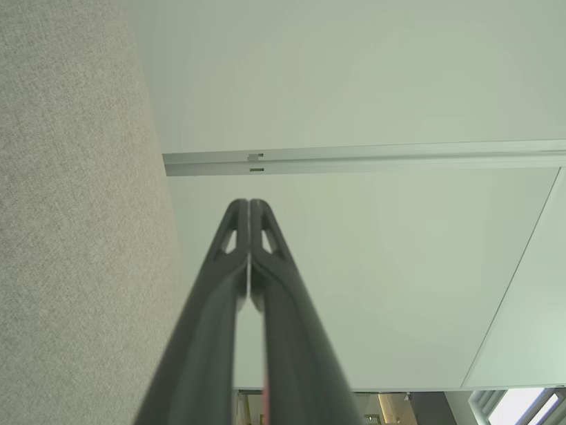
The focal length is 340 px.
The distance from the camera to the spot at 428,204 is 88.1 cm.
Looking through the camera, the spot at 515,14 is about 64.4 cm away.
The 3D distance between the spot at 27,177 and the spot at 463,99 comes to 79.9 cm.
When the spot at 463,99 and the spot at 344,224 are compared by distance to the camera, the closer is the spot at 463,99.
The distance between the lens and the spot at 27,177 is 17.9 cm.
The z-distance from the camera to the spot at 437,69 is 69.7 cm.
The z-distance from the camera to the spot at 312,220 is 91.3 cm.
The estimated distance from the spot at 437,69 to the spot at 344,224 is 41.8 cm.
